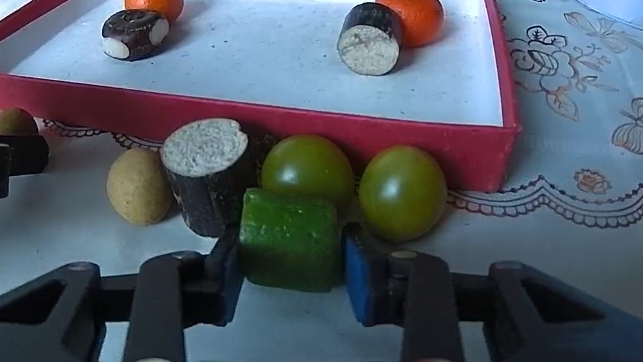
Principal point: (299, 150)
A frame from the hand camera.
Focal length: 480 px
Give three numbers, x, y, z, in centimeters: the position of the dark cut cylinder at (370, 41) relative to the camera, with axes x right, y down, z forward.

(4.1, -3.9, 24.7)

